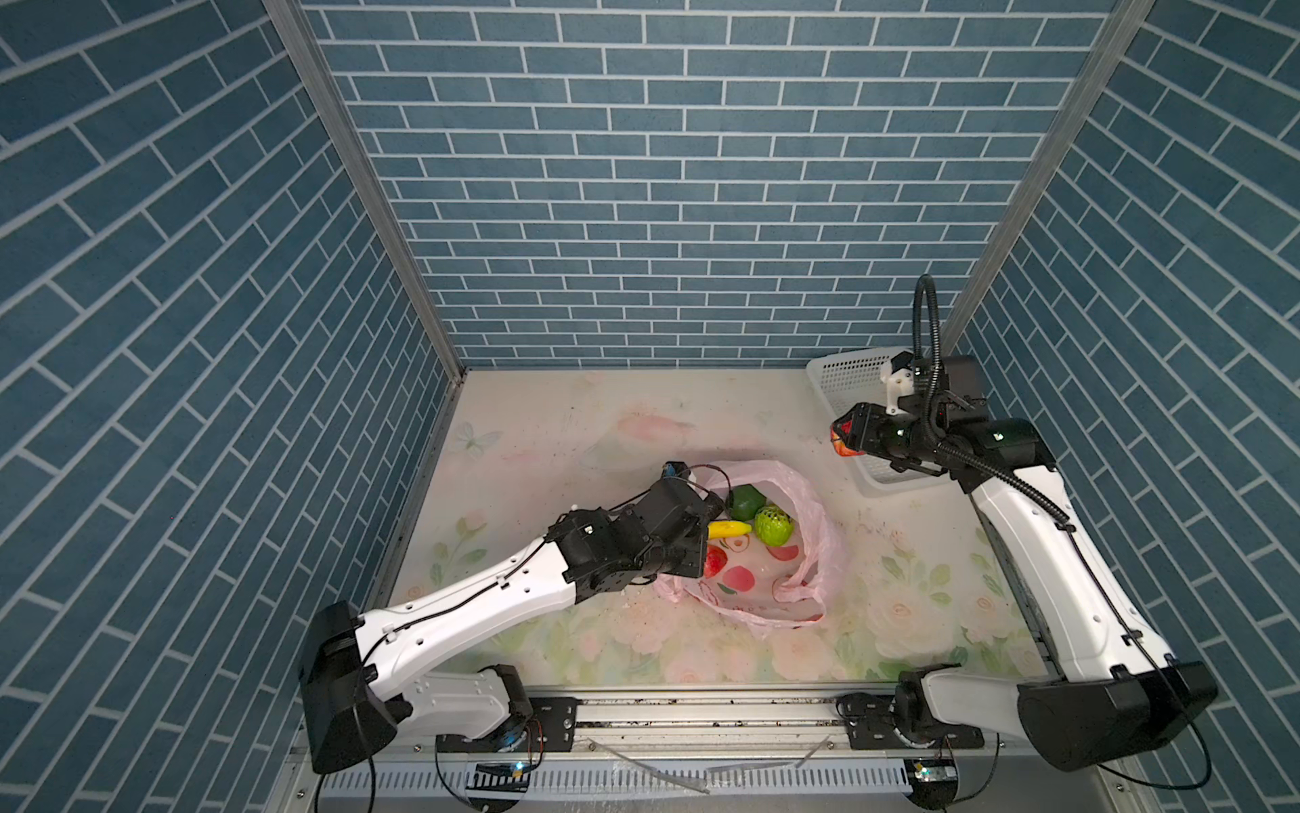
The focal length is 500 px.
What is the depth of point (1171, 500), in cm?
67.1
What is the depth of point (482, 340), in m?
1.22
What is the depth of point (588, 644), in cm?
83.1
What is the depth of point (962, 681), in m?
0.58
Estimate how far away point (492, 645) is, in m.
0.83
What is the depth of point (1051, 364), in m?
0.88
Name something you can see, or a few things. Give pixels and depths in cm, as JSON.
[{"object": "aluminium base rail", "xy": [715, 723], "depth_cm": 76.9}]
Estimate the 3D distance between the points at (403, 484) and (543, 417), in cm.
31.9
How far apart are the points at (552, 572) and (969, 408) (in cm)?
47.0
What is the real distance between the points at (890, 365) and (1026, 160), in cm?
54.5
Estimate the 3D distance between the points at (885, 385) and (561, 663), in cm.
66.6
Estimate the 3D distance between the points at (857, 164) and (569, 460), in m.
0.80
